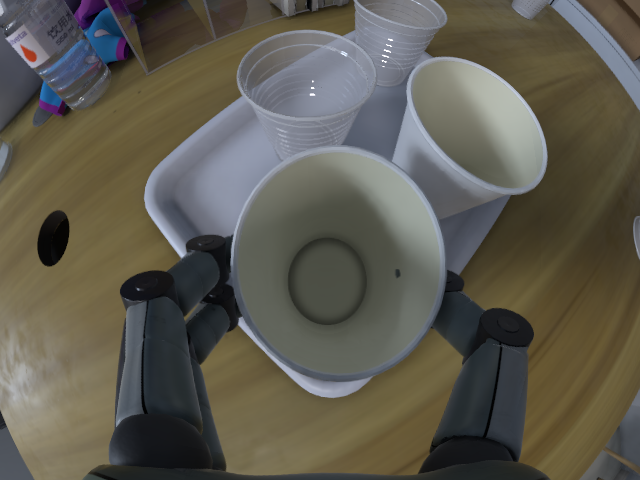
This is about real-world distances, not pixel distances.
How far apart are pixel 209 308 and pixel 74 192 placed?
205 millimetres

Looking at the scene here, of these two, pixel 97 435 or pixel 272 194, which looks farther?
pixel 97 435

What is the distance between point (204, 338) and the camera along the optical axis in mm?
90

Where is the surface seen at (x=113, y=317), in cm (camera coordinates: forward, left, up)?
(16.1, 15.0, -5.6)

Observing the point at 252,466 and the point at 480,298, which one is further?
the point at 480,298

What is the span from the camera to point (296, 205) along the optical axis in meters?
0.123

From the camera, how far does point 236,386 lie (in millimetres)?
157

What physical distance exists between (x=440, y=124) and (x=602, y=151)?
309 millimetres

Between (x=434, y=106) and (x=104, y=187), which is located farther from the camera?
(x=104, y=187)

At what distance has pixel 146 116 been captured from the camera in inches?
7.88

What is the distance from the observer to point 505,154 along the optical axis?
13.5cm

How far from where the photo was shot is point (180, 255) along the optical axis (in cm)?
15.8

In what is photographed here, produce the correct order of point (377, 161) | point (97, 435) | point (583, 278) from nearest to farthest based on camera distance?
point (377, 161) → point (97, 435) → point (583, 278)

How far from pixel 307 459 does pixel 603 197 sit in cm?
39.8

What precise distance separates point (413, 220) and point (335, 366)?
0.060m

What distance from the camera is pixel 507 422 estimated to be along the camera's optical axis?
42 mm

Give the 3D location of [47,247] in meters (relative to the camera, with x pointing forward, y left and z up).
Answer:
(0.182, 0.265, -0.007)

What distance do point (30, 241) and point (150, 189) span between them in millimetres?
167

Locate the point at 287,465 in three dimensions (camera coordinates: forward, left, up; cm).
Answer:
(14.5, 2.2, -15.0)

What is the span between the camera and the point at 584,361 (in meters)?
0.165

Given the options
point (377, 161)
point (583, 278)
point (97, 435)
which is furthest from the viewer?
point (583, 278)

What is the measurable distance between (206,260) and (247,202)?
25 millimetres

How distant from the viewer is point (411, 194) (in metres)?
0.097
